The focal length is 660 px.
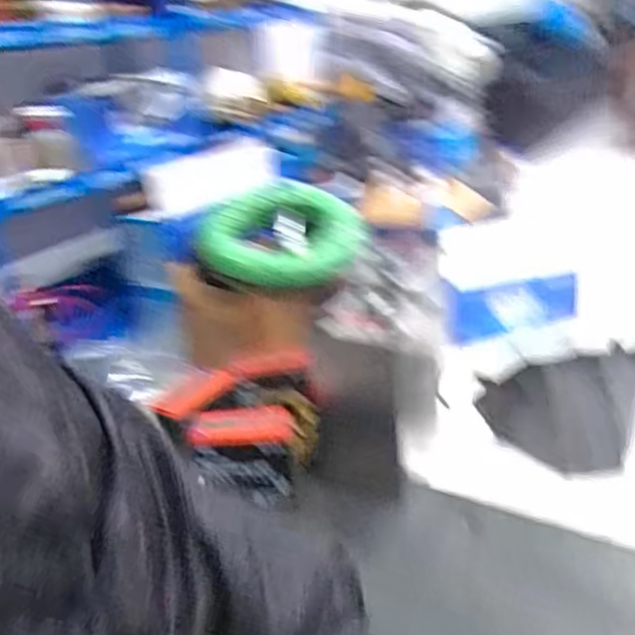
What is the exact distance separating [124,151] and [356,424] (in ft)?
3.112

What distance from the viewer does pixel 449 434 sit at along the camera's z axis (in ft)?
4.566

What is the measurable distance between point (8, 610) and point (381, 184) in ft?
6.511

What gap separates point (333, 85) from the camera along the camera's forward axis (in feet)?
8.056

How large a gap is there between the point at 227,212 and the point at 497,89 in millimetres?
1476

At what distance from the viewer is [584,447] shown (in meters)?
1.260

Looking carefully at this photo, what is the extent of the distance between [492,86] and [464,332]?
4.291ft

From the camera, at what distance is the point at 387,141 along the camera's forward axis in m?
2.247

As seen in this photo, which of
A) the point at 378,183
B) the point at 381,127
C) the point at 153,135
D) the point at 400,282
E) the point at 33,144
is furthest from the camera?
the point at 381,127

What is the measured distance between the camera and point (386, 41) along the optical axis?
94.54 inches

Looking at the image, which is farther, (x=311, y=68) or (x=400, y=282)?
(x=311, y=68)

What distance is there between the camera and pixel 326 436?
4.442 feet

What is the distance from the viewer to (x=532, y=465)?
1298 mm

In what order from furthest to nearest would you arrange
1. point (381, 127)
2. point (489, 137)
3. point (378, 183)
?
point (489, 137), point (381, 127), point (378, 183)

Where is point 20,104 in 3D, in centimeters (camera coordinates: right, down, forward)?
(-69.3, -49.7, 154.7)

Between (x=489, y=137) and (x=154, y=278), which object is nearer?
(x=154, y=278)

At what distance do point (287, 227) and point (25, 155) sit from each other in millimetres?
653

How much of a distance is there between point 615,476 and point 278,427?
64.0 cm

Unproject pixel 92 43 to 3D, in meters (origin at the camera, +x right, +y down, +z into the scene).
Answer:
(-0.558, -0.680, 1.646)

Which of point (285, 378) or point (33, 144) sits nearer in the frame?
point (285, 378)

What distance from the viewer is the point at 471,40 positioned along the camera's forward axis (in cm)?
241.1

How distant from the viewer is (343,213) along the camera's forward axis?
1.527m

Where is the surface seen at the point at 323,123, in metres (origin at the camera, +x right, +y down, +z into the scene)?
(0.018, -0.640, 2.189)
